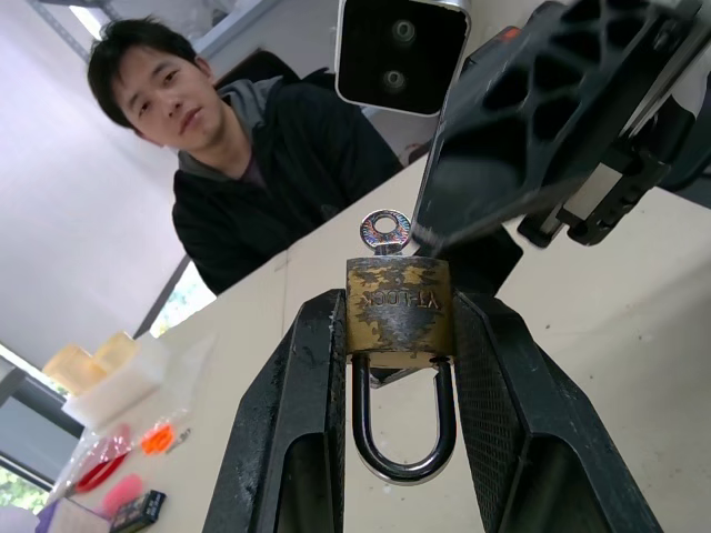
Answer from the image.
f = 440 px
| closest to lens, pixel (606,41) or the key at (384,230) | Pixel (606,41). |
| closest to lens, pixel (159,22) or pixel (377,353) | Pixel (377,353). |
| closest to lens, the padlock at (399,313) or pixel (692,493) | The padlock at (399,313). |
| closest to lens, pixel (389,212) or pixel (213,142) | Pixel (389,212). |
| camera-to-pixel (620,164) distance | 10 cm. |
| Distance (pixel (389,212), the padlock at (399,313)) | 3 cm. |
| real distance pixel (692,493) to the key at (384,230) | 20 cm. |
